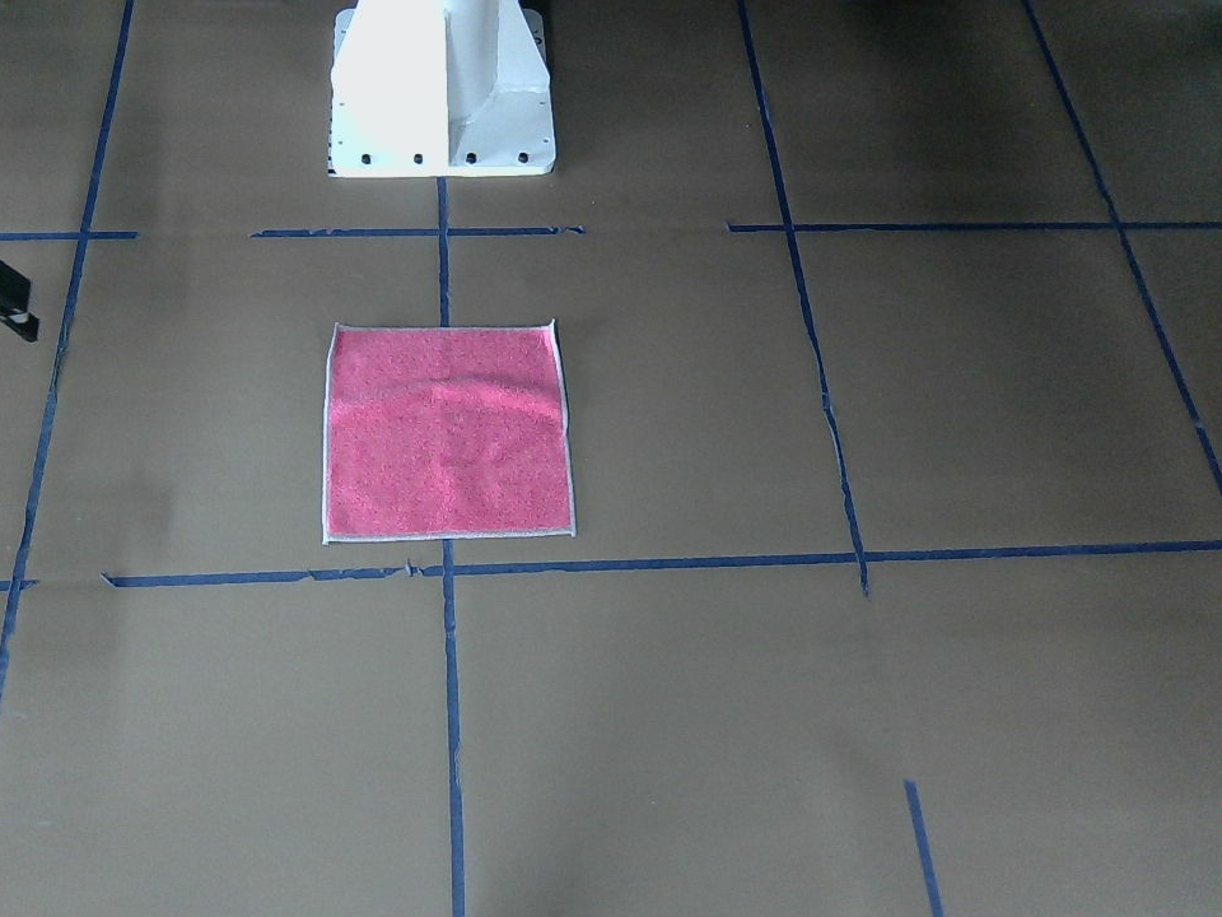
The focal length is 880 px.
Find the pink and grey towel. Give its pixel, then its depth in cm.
(430, 432), 88.7 cm
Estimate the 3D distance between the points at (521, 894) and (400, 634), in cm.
24.2
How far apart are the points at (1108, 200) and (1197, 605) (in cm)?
50.5
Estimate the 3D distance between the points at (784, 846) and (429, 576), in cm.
38.9
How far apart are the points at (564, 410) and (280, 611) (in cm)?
34.2
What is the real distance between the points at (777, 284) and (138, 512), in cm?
71.8
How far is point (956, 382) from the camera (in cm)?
94.2
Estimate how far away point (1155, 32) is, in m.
1.190
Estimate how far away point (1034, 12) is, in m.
1.192
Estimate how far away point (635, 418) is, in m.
0.914
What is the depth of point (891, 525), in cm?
87.6
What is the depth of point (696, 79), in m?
1.114
